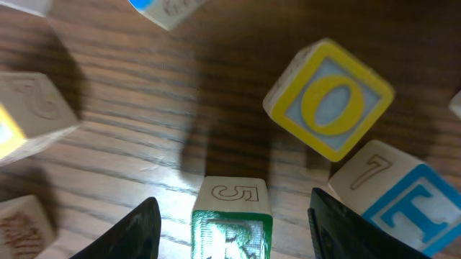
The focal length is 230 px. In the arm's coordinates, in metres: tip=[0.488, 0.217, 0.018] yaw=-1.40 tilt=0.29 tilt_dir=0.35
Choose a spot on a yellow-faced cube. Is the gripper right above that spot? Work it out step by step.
Yellow-faced cube: pixel (37, 116)
Where the gripper would land: (227, 214)
Error right in the image ≈ -0.075 m
Error up in the image ≈ 0.039 m
Image right, in the arm's axes = (cos(yaw), sin(yaw)) = (cos(-1.40), sin(-1.40)) = (0.170, -0.985)
Image up, in the arm's axes = (-sin(yaw), cos(yaw)) = (0.985, 0.170)
Move = error right × image right + error up × image up = -0.075 × (0.170, -0.985) + 0.039 × (0.985, 0.170) = (0.026, 0.081) m
New position = tip + move = (0.488, 0.217) + (0.026, 0.081) = (0.514, 0.298) m
Length of the move = √(0.026² + 0.081²) = 0.085 m
Lined up (within 0.02 m)? 0.085 ≥ 0.02, so no
